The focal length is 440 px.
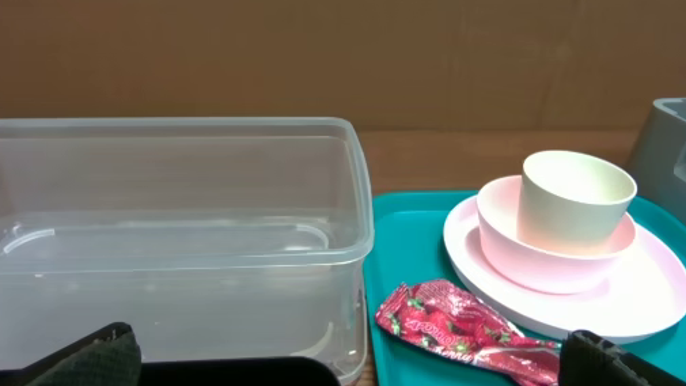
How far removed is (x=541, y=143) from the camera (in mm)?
602

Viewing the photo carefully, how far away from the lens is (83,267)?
222 mm

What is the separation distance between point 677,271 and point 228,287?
1.107 ft

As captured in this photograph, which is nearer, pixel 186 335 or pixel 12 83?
pixel 186 335

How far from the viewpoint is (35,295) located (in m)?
0.26

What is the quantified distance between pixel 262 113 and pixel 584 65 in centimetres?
45.0

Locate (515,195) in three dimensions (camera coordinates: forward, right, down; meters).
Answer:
(0.390, 0.154, 0.002)

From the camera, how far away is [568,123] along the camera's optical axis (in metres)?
0.64

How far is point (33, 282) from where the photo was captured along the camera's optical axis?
21.8 cm

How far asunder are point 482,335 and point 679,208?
10.98 inches

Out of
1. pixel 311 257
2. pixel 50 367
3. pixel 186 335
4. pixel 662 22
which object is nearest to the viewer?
pixel 50 367

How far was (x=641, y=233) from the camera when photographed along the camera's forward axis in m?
0.38

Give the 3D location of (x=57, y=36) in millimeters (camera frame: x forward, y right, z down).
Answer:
(578, -373, -205)

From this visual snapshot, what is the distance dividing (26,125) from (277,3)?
317 millimetres

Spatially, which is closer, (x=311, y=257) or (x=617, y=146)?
(x=311, y=257)

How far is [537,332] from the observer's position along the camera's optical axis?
299mm

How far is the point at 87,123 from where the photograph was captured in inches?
14.42

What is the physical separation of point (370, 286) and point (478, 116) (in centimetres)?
38.1

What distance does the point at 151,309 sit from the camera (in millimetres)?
263

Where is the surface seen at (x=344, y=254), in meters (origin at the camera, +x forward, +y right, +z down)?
(0.226, 0.001, 0.032)

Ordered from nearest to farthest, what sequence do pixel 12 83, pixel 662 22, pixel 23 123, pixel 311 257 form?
pixel 311 257 < pixel 23 123 < pixel 662 22 < pixel 12 83

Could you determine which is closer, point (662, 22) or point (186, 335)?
point (186, 335)

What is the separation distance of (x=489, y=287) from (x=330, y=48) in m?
0.39
